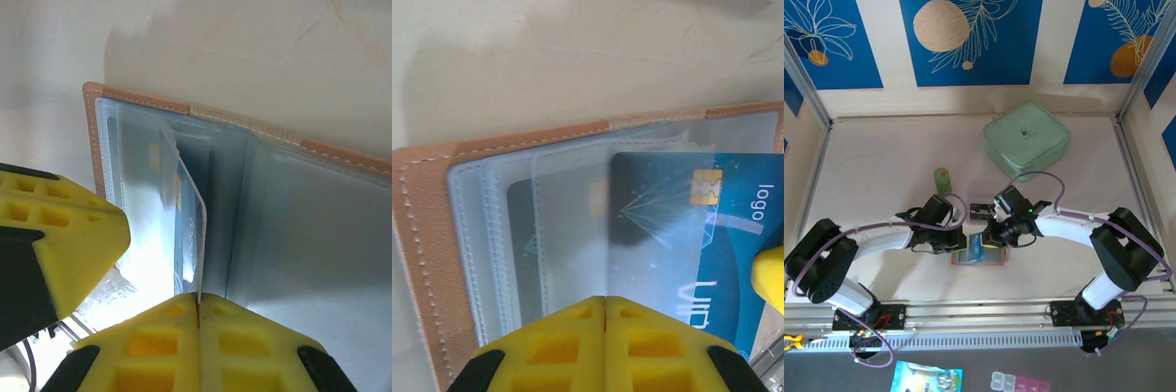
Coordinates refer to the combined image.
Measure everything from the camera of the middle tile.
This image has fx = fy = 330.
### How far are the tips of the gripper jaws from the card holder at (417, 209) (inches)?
Approx. 2.2 inches

